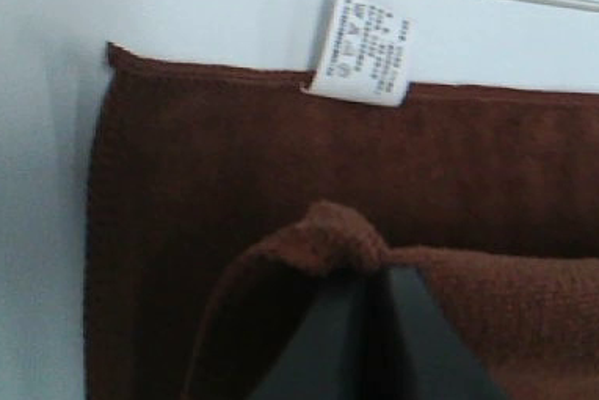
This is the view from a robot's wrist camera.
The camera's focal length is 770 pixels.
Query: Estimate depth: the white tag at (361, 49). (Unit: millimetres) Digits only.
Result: 215
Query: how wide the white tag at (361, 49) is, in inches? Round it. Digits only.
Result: 1
